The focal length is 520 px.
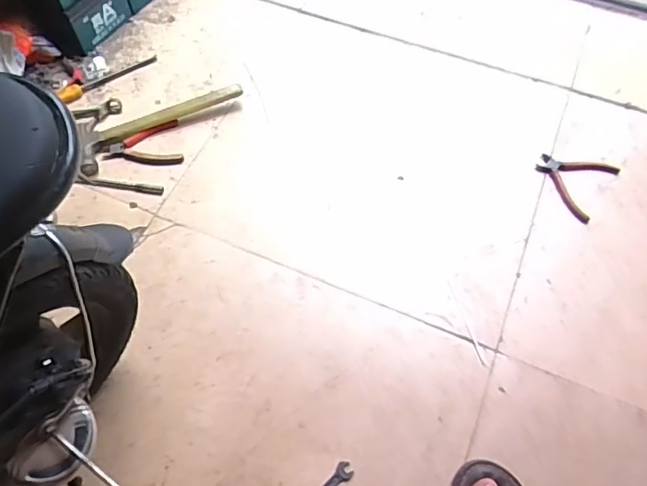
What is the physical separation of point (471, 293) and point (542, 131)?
37.3cm

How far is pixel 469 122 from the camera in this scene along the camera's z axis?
3.188 ft

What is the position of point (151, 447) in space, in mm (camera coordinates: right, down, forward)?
(-236, 279, 714)

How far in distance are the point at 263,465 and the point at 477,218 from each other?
0.523 meters

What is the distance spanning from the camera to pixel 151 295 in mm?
827

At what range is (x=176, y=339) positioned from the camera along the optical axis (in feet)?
2.599

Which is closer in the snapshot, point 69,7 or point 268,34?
point 69,7

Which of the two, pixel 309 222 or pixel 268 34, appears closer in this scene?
pixel 309 222

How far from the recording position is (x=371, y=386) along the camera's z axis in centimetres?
75.1

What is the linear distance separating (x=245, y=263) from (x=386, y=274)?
9.08 inches

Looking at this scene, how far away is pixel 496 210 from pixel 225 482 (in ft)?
2.002

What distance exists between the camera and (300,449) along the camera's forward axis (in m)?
0.719

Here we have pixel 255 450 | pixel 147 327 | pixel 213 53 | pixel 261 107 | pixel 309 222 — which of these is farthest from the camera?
pixel 213 53

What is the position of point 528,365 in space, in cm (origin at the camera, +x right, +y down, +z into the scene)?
(30.5, 18.3, 77.6)

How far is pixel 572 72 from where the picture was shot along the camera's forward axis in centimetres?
109.2

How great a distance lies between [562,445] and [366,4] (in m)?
0.981

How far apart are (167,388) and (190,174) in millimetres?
384

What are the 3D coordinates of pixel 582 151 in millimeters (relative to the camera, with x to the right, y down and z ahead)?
(469, -166, 943)

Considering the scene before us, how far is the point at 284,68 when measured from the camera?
3.559 feet

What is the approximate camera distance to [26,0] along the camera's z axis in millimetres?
1025

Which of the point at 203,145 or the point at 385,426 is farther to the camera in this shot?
the point at 203,145

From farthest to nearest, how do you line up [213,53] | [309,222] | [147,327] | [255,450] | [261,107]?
[213,53], [261,107], [309,222], [147,327], [255,450]

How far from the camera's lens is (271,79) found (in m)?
1.064
